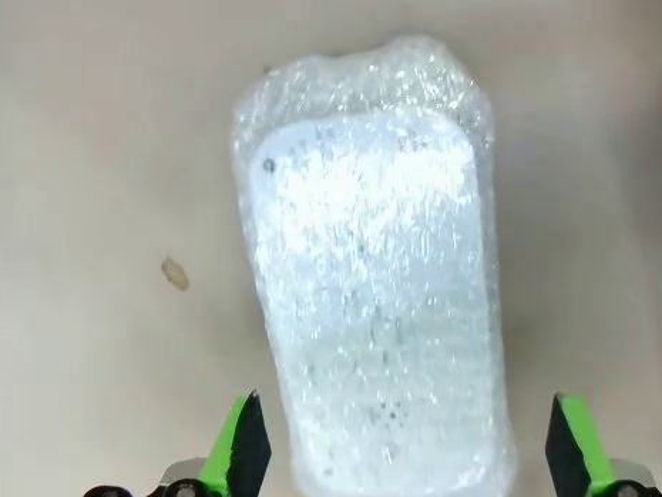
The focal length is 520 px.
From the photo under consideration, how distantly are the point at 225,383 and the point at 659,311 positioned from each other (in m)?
0.202

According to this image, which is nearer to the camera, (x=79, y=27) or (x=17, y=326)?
(x=79, y=27)

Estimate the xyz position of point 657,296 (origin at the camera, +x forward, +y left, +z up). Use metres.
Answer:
(0.188, -0.138, -0.020)

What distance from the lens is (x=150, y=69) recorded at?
20.6cm

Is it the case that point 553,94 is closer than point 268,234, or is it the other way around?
point 268,234

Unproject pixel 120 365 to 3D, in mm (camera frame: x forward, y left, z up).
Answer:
(249, 111, -60)

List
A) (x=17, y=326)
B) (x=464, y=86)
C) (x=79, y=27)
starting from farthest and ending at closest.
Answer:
(x=17, y=326), (x=79, y=27), (x=464, y=86)

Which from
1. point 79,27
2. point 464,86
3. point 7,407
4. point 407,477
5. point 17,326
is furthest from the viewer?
point 7,407

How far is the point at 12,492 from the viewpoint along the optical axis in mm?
312

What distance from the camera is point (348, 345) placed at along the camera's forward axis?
16.1 cm

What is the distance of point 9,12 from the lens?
0.212m

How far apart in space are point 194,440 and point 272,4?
212mm

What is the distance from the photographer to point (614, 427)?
0.207m

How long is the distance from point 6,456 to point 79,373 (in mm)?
130

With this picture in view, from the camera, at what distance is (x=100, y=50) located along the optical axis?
20.8 centimetres

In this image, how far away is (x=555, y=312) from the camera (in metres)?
0.199

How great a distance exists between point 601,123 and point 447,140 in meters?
0.081

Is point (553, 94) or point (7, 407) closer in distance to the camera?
point (553, 94)

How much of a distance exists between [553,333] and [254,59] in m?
0.168

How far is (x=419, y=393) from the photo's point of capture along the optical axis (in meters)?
0.161

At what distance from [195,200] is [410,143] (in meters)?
0.110

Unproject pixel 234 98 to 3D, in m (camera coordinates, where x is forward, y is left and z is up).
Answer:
(0.202, 0.040, 0.061)

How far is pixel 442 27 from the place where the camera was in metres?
0.180
